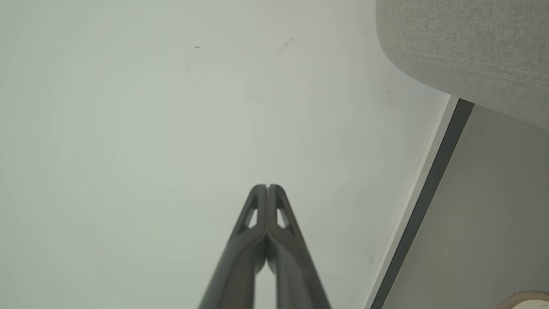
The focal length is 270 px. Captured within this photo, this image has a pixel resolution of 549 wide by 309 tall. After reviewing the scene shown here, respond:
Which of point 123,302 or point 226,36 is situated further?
point 123,302

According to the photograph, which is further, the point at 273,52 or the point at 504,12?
the point at 273,52

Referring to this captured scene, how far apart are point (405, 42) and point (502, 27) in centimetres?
13.2

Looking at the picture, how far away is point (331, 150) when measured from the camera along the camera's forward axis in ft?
2.027

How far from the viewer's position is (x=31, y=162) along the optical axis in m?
0.565

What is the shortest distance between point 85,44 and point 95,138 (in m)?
0.186

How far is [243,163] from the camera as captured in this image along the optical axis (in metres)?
0.614

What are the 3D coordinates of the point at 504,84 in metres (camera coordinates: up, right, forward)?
(0.053, 0.172, 0.200)

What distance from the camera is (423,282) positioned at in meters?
0.691

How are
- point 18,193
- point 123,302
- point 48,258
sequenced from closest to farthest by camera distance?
point 18,193 → point 48,258 → point 123,302

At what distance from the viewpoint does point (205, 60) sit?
20.51 inches

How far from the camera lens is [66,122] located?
0.541 m

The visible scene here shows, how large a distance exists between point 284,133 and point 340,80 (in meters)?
0.158

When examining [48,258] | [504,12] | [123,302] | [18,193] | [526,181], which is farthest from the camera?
[123,302]

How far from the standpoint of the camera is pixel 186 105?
0.551 m

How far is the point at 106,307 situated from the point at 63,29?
778 millimetres

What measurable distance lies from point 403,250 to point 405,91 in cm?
46.3

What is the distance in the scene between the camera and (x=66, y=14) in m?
0.466

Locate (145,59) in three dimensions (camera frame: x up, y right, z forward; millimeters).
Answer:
(180, -243, 510)

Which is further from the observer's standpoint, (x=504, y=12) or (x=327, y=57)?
(x=327, y=57)

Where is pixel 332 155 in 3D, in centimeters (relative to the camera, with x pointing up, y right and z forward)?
(-0.3, 13.2, 62.3)

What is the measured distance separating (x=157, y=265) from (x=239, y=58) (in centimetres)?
59.3

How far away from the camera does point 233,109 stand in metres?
0.563
